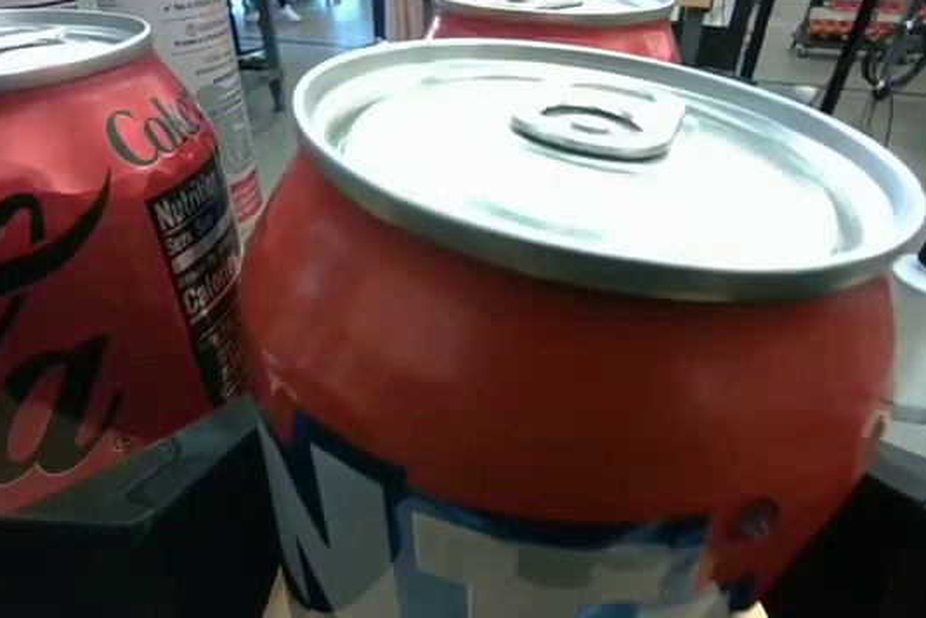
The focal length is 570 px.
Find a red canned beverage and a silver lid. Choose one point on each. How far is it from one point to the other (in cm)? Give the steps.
Red canned beverage: pixel (569, 334), depth ≈ 4.7 cm
Silver lid: pixel (730, 233), depth ≈ 5.3 cm
Offset in the image plane ≈ 1.9 cm
Depth offset = 5.3 - 4.7 = 0.6 cm
Straight-line distance = √(offset in the image plane² + depth offset²) = √(1.9² + 0.6²) = 2.0 cm
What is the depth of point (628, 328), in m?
0.047
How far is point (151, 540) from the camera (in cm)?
5.7
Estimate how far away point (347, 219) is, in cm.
5.2
